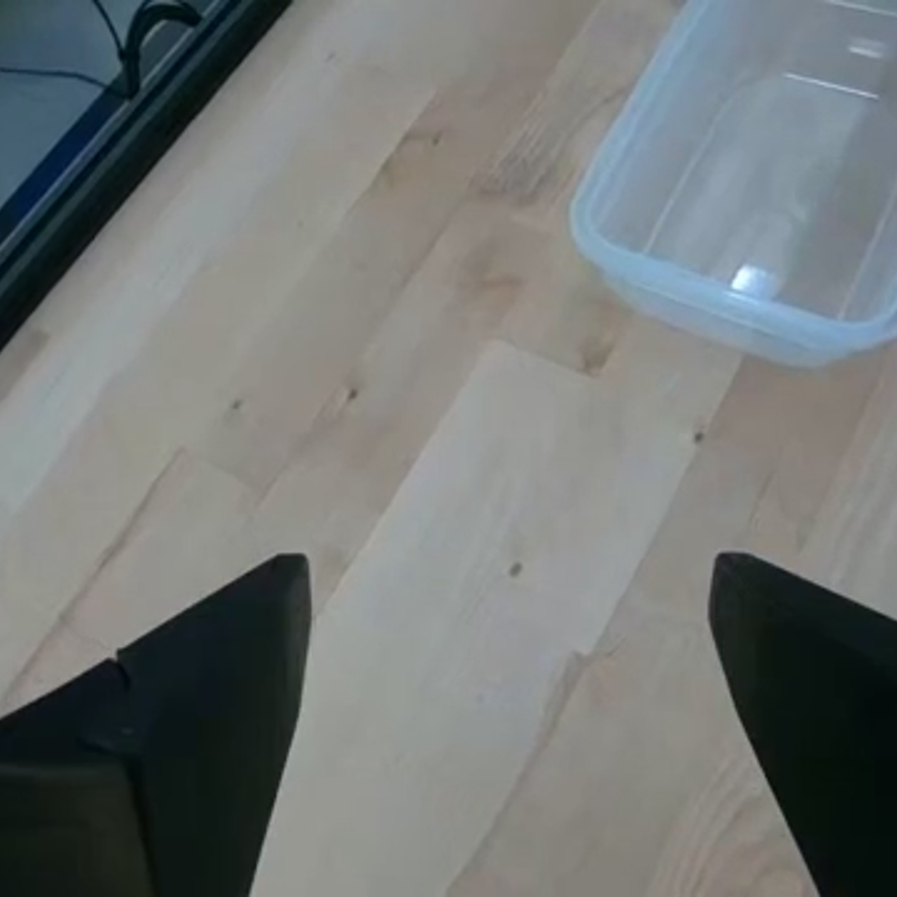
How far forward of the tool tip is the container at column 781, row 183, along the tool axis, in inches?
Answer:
10.4 in
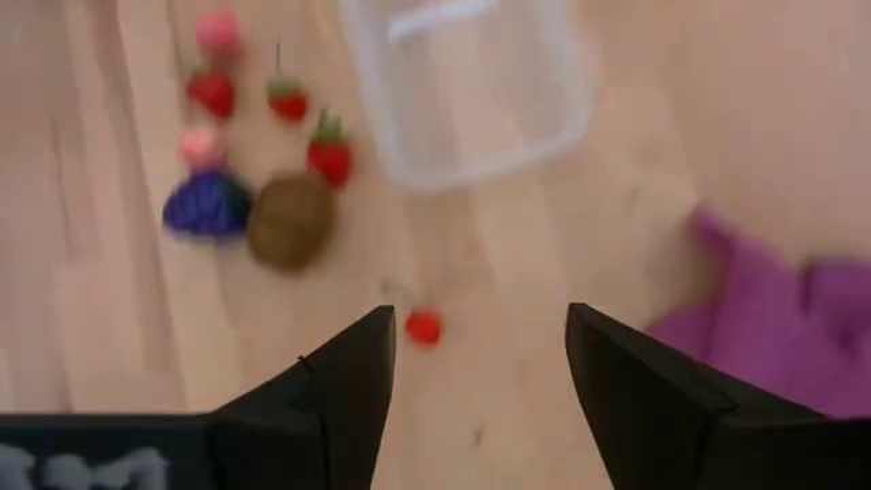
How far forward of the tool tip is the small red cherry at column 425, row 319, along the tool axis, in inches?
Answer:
6.1 in
